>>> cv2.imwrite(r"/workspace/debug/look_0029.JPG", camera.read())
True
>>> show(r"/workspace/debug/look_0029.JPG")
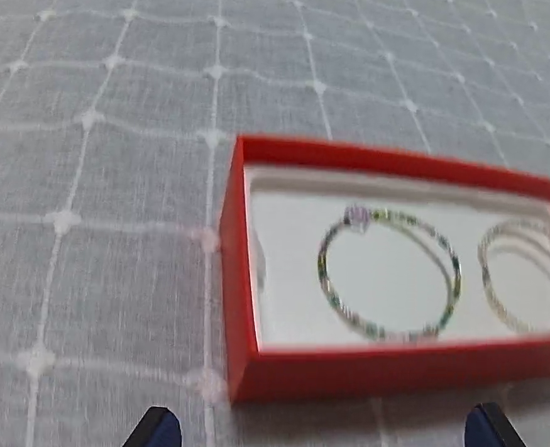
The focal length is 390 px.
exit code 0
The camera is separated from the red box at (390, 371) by 15 centimetres.
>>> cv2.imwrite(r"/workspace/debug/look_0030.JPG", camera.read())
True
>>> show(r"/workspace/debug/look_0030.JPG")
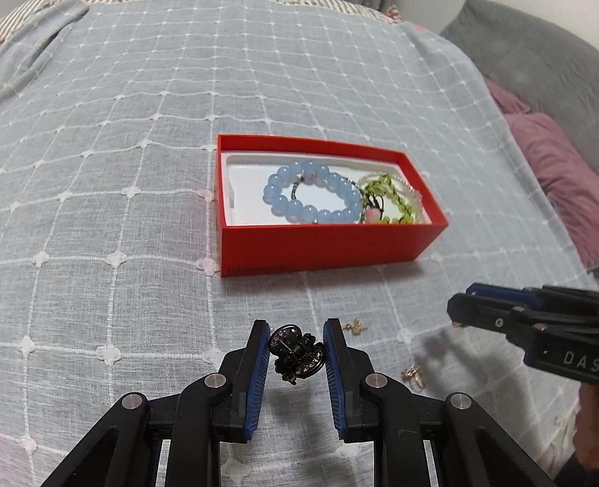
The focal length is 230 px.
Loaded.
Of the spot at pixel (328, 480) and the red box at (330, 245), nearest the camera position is the spot at pixel (328, 480).
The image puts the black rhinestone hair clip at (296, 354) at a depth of 12 centimetres.
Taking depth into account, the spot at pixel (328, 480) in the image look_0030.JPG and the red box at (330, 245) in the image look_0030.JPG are 16 centimetres apart.
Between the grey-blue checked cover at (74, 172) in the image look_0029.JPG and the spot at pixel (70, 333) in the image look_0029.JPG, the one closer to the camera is the spot at pixel (70, 333) in the image look_0029.JPG.
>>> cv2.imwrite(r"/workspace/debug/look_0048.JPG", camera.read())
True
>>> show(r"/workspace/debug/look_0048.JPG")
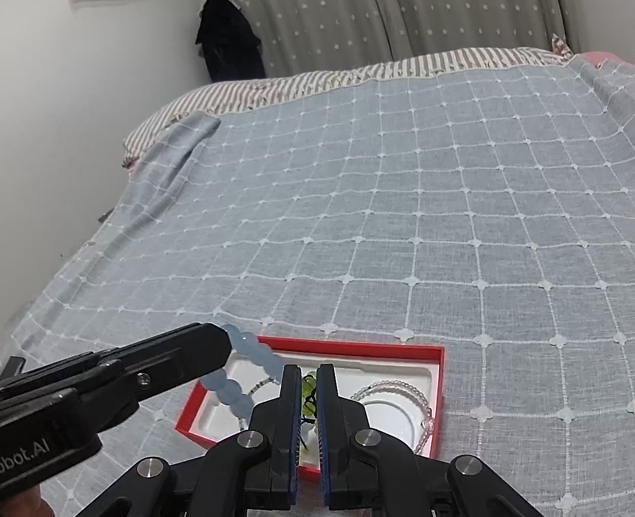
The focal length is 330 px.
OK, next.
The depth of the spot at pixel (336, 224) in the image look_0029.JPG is 19 centimetres.
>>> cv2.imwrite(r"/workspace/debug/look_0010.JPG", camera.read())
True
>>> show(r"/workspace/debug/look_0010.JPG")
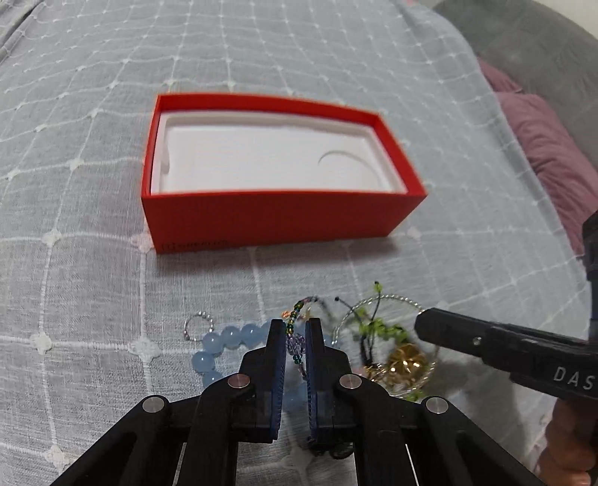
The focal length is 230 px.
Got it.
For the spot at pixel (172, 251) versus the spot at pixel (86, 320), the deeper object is the spot at pixel (172, 251).
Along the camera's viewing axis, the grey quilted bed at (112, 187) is 16 centimetres out.
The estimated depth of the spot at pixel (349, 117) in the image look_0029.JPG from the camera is 30 centimetres.
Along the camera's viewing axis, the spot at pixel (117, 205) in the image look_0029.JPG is 22 centimetres out.
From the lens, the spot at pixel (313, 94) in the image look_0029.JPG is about 31 centimetres away.
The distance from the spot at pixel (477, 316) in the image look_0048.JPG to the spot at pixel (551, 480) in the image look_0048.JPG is 16 centimetres.
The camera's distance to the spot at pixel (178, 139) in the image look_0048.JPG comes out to 89 centimetres.
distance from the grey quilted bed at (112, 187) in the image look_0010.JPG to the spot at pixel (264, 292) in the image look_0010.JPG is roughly 14 centimetres
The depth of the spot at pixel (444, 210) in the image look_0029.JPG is 21 centimetres.
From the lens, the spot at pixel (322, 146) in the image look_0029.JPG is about 19 centimetres away.
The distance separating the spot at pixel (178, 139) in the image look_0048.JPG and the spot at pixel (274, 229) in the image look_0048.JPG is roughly 62 centimetres.
